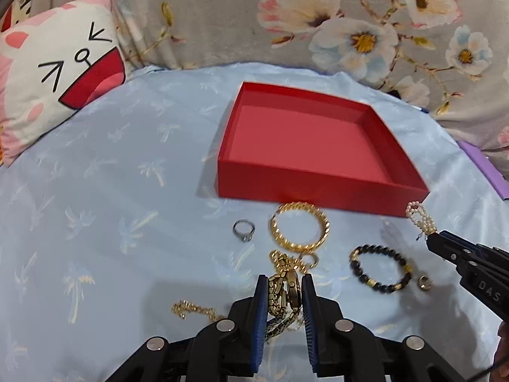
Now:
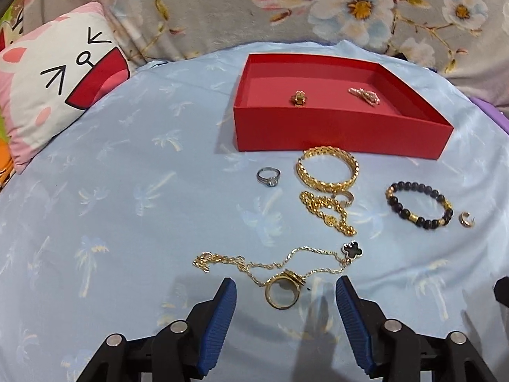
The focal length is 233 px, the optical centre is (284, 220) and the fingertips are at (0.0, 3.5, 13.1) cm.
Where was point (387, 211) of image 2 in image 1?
[348, 275]
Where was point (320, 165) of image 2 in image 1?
[294, 222]
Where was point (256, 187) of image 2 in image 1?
[231, 240]
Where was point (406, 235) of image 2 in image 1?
[361, 299]
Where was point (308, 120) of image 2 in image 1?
[287, 178]
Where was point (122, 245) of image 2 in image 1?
[107, 279]
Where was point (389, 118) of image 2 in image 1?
[365, 183]
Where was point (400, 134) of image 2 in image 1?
[374, 196]
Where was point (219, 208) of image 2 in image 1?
[197, 258]
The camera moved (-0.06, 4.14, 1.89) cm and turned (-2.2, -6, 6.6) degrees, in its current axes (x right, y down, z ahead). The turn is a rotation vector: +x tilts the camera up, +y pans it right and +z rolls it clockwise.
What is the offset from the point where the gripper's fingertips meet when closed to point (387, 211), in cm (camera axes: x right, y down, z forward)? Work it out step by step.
In image 1: (348, 275)
Lens distortion: small
With the camera's turn undone = (348, 275) rotated by (2.2, 6, -6.6) degrees = (380, 258)
Parallax in y = 258 - 211 = 47 px
Pixels from centre = 258 - 220 = 38 px
Depth = (focal length * move down - pixels from centre * move ahead) / parallax = (233 * 4.14 - 38 * 1.89) / 47 = (964.62 - 71.82) / 47 = 892.8 / 47 = 19.0 cm
Right of the camera ~ 9.0 cm
Down from the camera ~ -0.8 cm
Offset = (right, down, depth) - fingertips = (9.0, -0.8, 19.0) - (0.0, 3.5, 13.1) = (9.0, -4.3, 5.9) cm
Between the fingers? no
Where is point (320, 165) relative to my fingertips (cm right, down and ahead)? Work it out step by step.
In image 1: (294, 222)
Lens distortion: small
With the camera's turn undone = (294, 222) rotated by (2.2, 6, -6.6) degrees = (318, 210)
Parallax in y = 210 - 165 = 45 px
Pixels from centre = 210 - 220 = -10 px
Depth = (focal length * move down - pixels from centre * move ahead) / parallax = (233 * 4.14 - (-10) * 1.89) / 45 = (964.62 - (-18.9)) / 45 = 983.52 / 45 = 21.9 cm
Right of the camera ~ 3.5 cm
Down from the camera ~ -5.3 cm
Offset = (right, down, depth) - fingertips = (3.5, -5.3, 21.9) - (0.0, 3.5, 13.1) = (3.5, -8.8, 8.8) cm
Between the fingers? no
